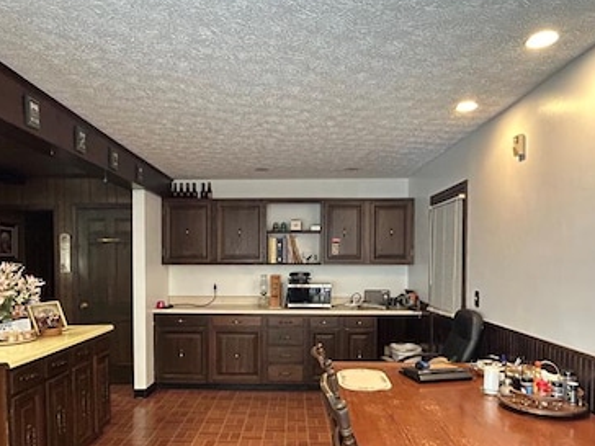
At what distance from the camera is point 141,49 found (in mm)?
2429

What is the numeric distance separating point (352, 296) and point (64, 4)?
462 centimetres

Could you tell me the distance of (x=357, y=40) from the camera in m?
2.39

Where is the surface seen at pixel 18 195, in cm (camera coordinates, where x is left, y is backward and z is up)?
(313, -562, 29)

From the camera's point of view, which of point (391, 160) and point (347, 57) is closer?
point (347, 57)

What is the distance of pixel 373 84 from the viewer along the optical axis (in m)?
2.95

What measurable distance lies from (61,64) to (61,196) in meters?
3.44

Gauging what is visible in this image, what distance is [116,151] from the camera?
4.23 metres

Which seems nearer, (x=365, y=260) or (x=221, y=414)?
(x=221, y=414)

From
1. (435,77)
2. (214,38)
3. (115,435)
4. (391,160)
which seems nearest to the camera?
(214,38)

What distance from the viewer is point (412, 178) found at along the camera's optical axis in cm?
594

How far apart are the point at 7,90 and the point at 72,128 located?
0.77m

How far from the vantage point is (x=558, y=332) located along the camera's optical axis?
2.66 meters

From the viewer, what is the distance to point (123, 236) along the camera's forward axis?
572 cm

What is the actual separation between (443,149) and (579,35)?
2276 millimetres

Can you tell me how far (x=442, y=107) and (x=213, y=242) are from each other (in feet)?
10.5

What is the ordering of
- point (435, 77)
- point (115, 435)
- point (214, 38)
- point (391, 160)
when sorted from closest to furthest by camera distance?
point (214, 38) → point (435, 77) → point (115, 435) → point (391, 160)

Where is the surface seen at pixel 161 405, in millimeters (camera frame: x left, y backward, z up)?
(1354, -4789, -1817)

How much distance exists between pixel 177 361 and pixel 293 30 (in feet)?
13.6

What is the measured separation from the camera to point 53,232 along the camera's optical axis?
5.83 metres

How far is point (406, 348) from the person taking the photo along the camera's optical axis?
4681 millimetres

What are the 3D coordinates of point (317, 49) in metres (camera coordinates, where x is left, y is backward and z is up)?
(-0.09, -2.48, 0.80)
